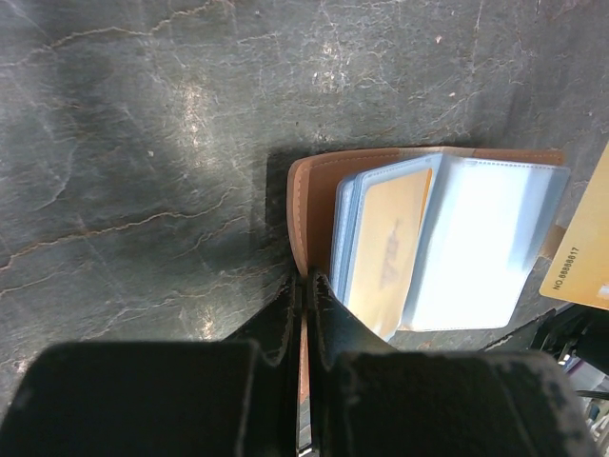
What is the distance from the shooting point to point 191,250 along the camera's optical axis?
0.126 m

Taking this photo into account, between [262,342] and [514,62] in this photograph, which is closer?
[262,342]

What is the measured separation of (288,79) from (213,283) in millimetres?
75

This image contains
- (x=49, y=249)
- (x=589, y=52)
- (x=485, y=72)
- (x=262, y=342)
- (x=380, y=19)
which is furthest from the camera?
(x=589, y=52)

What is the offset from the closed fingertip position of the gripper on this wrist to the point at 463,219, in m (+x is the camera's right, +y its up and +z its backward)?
(0.074, 0.024, -0.026)

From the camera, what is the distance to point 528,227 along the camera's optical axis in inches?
7.09

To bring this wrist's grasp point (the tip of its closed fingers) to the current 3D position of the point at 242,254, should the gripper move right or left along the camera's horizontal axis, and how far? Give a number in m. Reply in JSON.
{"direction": "left", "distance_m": 0.023}

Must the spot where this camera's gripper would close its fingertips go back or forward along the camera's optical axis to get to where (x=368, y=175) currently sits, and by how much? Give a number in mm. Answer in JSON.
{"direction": "back", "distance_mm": 20}

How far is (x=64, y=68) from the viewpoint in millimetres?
88

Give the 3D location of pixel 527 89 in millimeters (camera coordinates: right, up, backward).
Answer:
(113, 73, -192)

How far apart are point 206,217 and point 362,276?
0.066 meters

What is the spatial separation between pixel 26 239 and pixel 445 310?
0.181 m

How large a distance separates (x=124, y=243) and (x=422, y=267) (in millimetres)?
133

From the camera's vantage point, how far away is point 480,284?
0.629 ft

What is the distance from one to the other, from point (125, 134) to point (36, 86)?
0.070ft

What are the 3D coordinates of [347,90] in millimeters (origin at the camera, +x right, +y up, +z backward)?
(13, 50, -133)

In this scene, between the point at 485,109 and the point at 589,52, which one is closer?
the point at 485,109

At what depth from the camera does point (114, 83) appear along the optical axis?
0.310 feet

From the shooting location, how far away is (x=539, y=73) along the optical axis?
0.192 meters

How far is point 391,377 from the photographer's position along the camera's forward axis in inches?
1.24

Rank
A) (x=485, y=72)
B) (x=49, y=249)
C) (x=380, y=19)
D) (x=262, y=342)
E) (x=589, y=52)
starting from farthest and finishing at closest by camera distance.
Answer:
(x=589, y=52) → (x=485, y=72) → (x=380, y=19) → (x=49, y=249) → (x=262, y=342)

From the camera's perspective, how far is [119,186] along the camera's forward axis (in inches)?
4.14

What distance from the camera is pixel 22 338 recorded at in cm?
10.8

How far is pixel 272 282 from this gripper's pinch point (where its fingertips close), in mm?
14

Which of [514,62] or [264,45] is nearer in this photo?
[264,45]

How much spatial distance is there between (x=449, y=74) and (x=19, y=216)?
0.161 m

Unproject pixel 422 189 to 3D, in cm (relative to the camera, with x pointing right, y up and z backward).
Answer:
(4.9, 1.7, -16.3)
